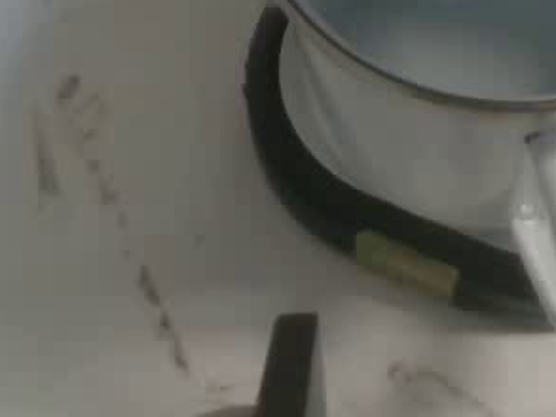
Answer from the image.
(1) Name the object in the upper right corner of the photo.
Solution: It is a round, silvery metal container that looks like a pot or a large cup.
(2) Check which of the point at pixel [509, 97] and the surface at [71, 160] is farther from the camera.
Solution: the surface at [71, 160]
(3) How far is the surface at [437, 243] away from the point at pixel [509, 97]? Measure in metres.
Solution: Around 0.075 m.
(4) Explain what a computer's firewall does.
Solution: A firewall monitors network traffic and blocks connections that its rules don't allow.
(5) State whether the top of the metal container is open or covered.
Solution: The top of the metal container is open.
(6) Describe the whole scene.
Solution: A shiny metal vessel sits on a pale surface marked with dark smudges and streaks. A curved black band with a yellowish patch runs around its near side, and a dark, narrow piece pokes up from the bottom edge. The picture is dim and a little blurry.
(7) What's the camera's distance to the surface at [395, 156]? Measure in metres.
Solution: 0.217 m from the camera.
